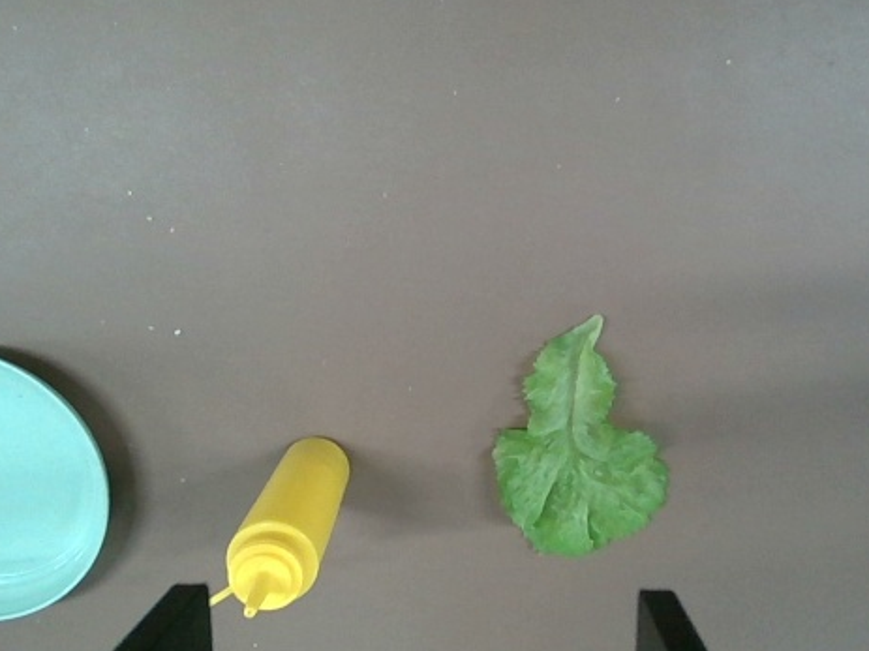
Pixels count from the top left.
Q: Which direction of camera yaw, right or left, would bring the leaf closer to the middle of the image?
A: right
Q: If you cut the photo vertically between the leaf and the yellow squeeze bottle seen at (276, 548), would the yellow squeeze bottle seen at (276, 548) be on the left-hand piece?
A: yes
